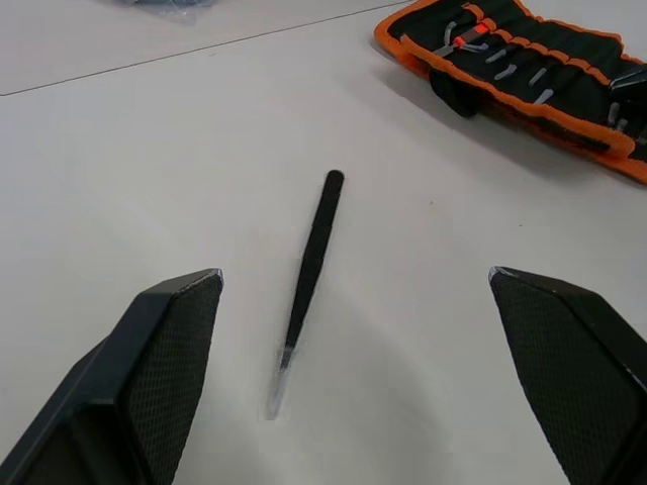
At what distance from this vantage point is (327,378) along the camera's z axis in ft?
0.47

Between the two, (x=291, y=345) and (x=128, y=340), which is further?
(x=291, y=345)

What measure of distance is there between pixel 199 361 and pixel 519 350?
7.1 centimetres

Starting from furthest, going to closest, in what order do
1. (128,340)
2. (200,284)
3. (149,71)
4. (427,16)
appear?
(427,16) → (149,71) → (200,284) → (128,340)

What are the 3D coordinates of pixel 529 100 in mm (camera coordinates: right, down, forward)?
(134, -91, 256)

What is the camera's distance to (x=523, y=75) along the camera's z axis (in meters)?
0.28

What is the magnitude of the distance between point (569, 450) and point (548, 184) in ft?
0.61

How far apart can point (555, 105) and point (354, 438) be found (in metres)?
0.24

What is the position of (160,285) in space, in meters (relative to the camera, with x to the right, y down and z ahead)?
(-0.034, 0.010, 0.084)

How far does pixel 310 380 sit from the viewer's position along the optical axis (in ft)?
0.47

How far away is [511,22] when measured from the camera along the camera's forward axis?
12.61 inches

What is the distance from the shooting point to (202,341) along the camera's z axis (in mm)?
89

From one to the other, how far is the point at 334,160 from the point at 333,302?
8.7 centimetres

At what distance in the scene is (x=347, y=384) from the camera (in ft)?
0.47

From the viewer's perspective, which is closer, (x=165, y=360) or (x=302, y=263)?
(x=165, y=360)

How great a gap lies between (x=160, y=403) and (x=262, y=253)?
4.44 inches

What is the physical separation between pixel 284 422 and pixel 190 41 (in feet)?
0.87

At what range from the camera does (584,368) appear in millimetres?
66

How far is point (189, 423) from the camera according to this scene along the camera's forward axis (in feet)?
0.26

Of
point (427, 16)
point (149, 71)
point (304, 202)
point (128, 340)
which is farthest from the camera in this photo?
point (427, 16)

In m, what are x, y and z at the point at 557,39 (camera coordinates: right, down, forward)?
(0.183, -0.156, 0.307)

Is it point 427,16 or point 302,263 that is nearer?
point 302,263

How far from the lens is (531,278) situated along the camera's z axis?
0.289ft
